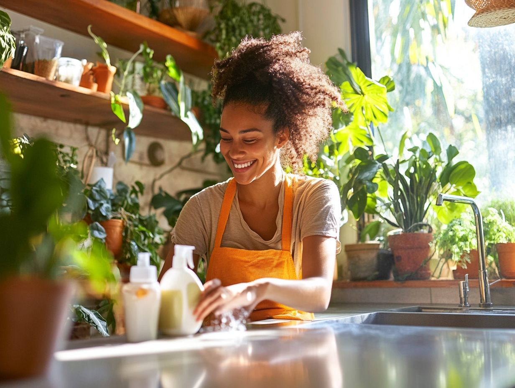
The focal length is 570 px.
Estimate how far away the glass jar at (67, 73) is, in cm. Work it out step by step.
Opposite edges: (57, 65), (82, 72)
Real span: about 11.6 cm
Span in the image = sqrt((82 - 57)^2 + (72 - 65)^2) = 26 px
Depth = focal length * real span / span in the image = 570 * 11.6 / 26 = 254.3 cm
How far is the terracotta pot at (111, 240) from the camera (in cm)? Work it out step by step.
Opposite edges: (105, 220), (116, 258)
Real span: about 18.1 cm
Span in the image = sqrt((116 - 105)^2 + (258 - 220)^2) = 40 px
Depth = focal length * real span / span in the image = 570 * 18.1 / 40 = 257.9 cm
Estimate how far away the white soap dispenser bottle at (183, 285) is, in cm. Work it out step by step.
Opposite edges: (182, 245), (180, 336)
Real span: about 16.6 cm
Span in the image = sqrt((182 - 180)^2 + (336 - 245)^2) = 91 px
Depth = focal length * real span / span in the image = 570 * 16.6 / 91 = 104.0 cm
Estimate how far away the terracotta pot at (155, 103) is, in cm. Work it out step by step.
Opposite edges: (141, 98), (167, 105)
Real span: about 14.1 cm
Span in the image = sqrt((167 - 141)^2 + (105 - 98)^2) = 27 px
Depth = focal length * real span / span in the image = 570 * 14.1 / 27 = 297.7 cm
